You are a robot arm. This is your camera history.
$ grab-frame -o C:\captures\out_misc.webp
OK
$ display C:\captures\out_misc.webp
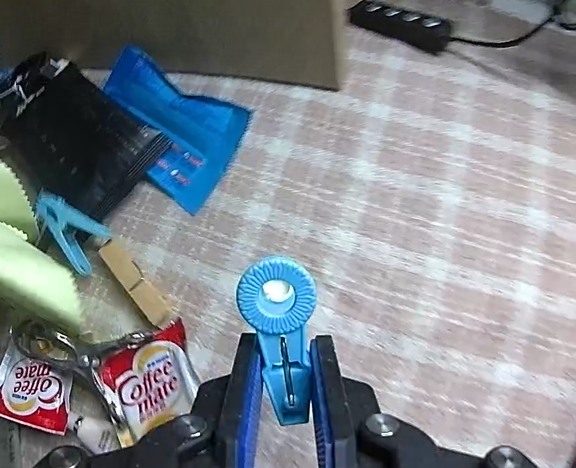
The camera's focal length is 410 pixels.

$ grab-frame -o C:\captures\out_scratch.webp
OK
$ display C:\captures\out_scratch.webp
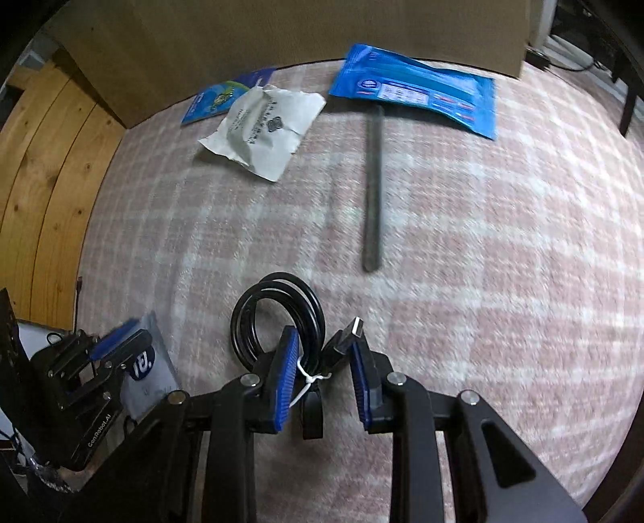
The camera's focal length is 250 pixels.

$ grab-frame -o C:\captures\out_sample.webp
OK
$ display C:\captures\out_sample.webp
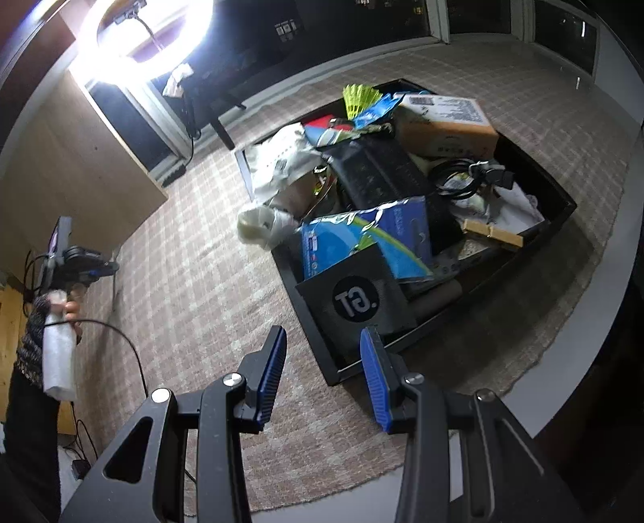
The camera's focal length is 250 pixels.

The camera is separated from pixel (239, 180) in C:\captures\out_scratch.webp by 0.156 meters.
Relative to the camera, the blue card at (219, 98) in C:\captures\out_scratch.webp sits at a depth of 0.183 meters.
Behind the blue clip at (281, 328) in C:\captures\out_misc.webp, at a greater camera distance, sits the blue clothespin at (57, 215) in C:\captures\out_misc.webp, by 0.097 meters.
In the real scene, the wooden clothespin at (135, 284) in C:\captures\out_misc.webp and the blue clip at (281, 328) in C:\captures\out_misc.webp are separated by 0.122 meters, point to point.
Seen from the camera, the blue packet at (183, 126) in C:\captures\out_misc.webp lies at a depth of 0.229 meters.
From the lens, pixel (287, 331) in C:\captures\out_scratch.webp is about 0.113 meters away.
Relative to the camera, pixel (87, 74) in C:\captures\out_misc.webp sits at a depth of 0.285 meters.
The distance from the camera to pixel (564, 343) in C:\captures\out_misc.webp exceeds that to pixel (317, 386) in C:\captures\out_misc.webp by 0.063 meters.
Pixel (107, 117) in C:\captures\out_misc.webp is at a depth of 0.233 meters.
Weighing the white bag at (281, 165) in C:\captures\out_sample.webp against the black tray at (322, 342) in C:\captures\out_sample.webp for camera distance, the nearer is the black tray.
